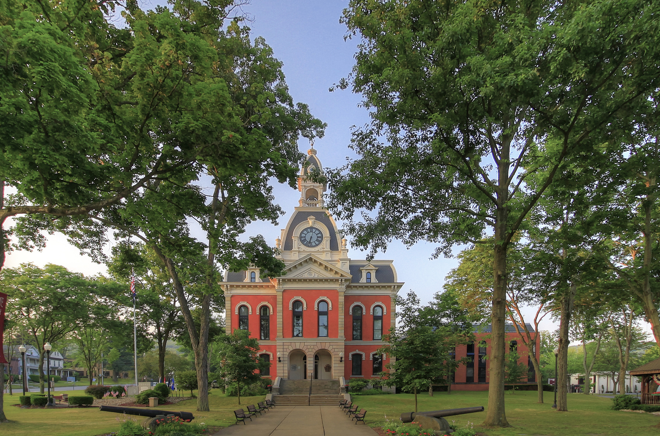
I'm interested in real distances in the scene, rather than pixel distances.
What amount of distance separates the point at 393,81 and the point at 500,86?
10.8 ft

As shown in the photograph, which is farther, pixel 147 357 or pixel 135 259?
pixel 147 357

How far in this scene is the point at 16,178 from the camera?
10.8 metres

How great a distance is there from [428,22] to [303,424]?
1593cm

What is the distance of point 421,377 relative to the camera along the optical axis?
66.5ft

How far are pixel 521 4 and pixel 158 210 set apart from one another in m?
13.3

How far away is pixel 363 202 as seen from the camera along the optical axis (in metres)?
17.1

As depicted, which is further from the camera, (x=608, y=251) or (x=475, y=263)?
(x=475, y=263)

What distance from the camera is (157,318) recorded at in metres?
37.6

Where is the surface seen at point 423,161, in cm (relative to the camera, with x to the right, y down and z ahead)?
(339, -205, 1571)

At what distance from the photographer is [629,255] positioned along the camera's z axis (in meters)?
25.2

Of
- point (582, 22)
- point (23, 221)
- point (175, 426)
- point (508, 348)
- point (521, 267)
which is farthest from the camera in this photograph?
point (508, 348)

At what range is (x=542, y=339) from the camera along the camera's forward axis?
68337 millimetres

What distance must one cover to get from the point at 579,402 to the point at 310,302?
2225cm

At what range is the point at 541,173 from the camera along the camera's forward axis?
768 inches

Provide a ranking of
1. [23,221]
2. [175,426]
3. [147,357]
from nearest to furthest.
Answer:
[175,426] → [23,221] → [147,357]

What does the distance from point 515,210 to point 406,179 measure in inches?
181

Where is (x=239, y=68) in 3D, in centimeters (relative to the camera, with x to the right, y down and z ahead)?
(-416, -684, 1976)

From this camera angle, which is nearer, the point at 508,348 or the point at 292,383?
the point at 292,383

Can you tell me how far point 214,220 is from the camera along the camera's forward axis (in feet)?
60.1

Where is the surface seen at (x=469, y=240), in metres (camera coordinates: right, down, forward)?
(5.48, 0.87, 17.12)

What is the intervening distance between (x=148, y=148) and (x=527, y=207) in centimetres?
1217

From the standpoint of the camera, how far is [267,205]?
1565cm
